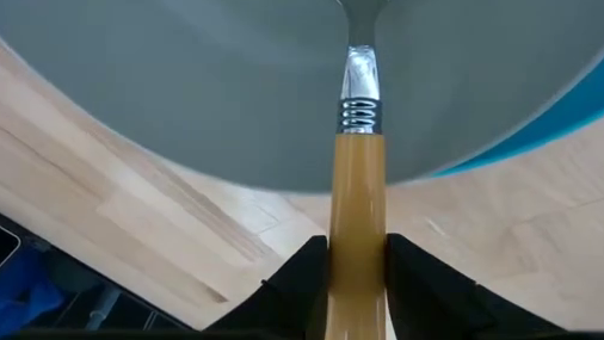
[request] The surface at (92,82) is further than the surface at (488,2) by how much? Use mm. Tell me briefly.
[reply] Roughly 21 millimetres farther from the camera.
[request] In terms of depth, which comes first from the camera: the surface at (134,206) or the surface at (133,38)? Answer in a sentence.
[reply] I'd say the surface at (133,38).
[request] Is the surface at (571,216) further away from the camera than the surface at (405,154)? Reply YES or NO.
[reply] YES.
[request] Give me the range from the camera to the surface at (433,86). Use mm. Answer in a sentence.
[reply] I'd estimate 109 millimetres.
